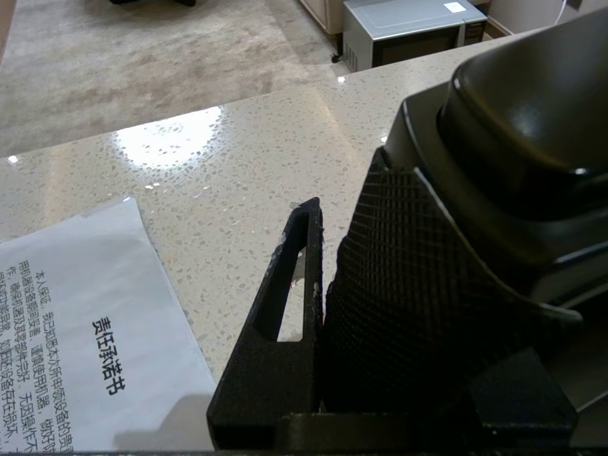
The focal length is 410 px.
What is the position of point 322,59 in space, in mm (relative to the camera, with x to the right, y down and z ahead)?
(94, -846, 2062)

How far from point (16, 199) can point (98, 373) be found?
0.167 meters

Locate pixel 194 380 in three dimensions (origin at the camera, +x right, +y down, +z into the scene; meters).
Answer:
(-0.056, 0.078, 0.211)

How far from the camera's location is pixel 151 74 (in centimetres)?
209.4

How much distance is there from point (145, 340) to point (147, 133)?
0.620ft

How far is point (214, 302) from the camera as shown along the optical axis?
240mm

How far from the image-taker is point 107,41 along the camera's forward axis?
234.1cm

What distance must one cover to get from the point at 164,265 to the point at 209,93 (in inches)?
72.58

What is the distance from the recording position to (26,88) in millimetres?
2089

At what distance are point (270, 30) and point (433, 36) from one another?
102.6cm

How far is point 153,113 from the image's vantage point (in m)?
1.865

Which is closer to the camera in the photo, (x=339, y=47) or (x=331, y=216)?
(x=331, y=216)

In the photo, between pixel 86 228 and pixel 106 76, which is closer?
pixel 86 228

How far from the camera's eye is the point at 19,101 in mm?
2020

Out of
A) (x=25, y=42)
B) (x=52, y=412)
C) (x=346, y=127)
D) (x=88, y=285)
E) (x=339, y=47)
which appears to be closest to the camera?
(x=52, y=412)

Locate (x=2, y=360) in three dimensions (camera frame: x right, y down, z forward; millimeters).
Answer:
(-162, 71, 227)

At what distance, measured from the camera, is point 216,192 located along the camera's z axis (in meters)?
0.296

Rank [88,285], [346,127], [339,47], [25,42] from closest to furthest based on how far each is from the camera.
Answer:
1. [88,285]
2. [346,127]
3. [339,47]
4. [25,42]

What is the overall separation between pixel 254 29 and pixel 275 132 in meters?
2.256

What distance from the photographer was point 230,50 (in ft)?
7.179

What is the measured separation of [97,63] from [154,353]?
2401 mm

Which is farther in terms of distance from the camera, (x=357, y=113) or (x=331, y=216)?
(x=357, y=113)

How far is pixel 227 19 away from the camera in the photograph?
7.933 feet
